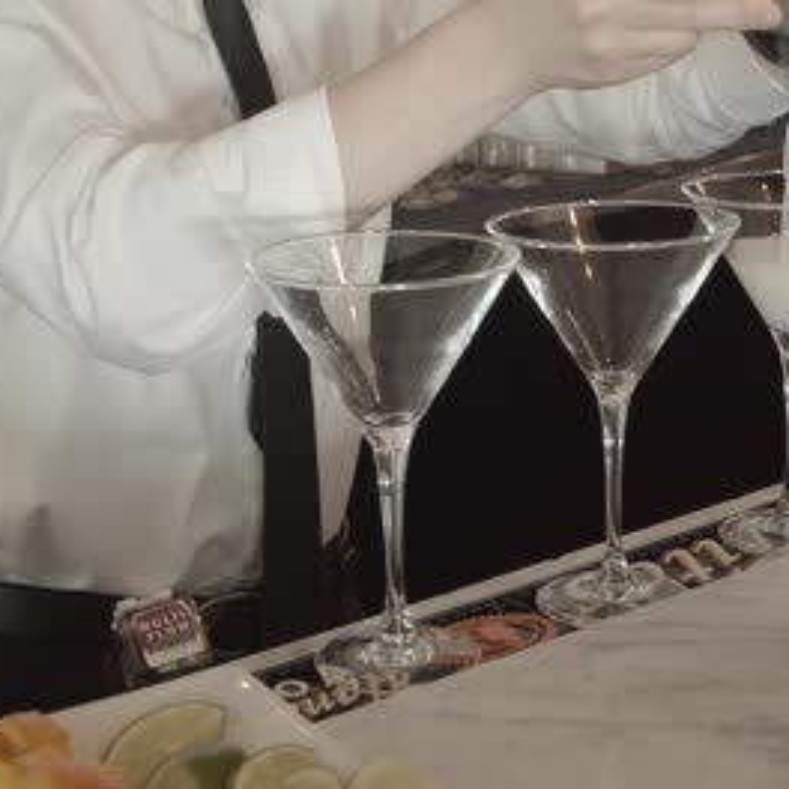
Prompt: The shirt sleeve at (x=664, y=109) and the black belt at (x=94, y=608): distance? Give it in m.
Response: 0.47 m

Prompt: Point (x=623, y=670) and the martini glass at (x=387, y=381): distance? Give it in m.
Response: 0.18 m

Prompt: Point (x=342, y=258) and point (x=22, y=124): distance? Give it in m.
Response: 0.18 m

